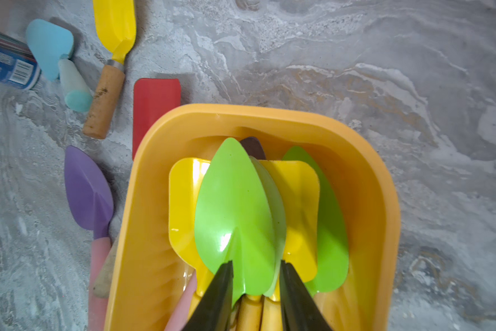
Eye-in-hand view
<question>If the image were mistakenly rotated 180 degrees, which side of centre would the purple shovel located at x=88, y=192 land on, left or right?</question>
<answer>right</answer>
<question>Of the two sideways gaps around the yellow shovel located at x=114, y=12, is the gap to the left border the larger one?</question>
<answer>no</answer>
